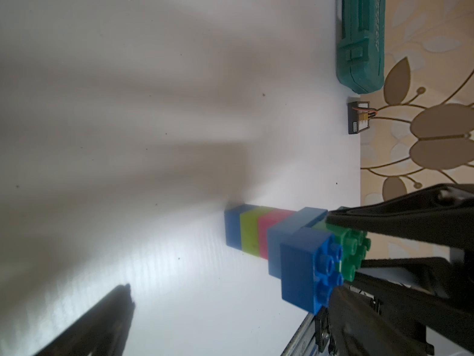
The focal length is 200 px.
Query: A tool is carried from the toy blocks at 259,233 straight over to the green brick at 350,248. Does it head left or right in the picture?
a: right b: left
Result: a: right
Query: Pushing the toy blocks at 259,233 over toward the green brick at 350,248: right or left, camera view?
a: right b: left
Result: a: right
